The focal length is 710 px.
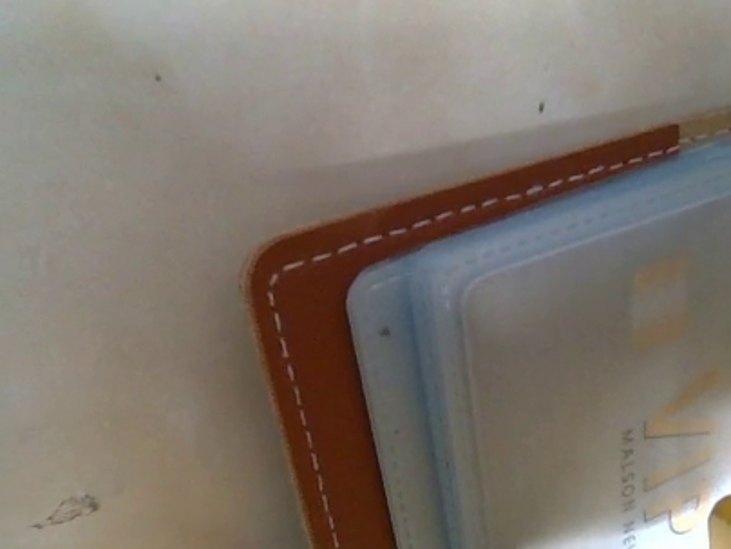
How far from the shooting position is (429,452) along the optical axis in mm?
82

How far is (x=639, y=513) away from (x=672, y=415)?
0.048 ft

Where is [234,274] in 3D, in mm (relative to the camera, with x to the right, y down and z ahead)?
(-15, 0, 80)

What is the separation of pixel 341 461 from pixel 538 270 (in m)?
0.030

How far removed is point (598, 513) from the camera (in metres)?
0.091

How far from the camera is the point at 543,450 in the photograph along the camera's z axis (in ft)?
0.278

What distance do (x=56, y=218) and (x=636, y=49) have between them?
69 millimetres

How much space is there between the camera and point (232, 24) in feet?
0.239

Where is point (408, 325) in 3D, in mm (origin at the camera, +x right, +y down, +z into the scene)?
(5, 6, 76)

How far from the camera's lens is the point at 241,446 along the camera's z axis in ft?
0.282

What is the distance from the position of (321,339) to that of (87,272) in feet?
0.083

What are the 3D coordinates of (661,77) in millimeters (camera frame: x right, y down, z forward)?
(37, -24, 90)

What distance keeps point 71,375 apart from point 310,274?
0.094 feet

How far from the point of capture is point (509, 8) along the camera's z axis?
81mm

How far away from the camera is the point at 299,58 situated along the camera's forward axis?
0.249 ft

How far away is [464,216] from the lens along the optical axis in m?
0.081

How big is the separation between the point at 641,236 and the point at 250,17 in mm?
48

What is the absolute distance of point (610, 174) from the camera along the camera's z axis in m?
0.088
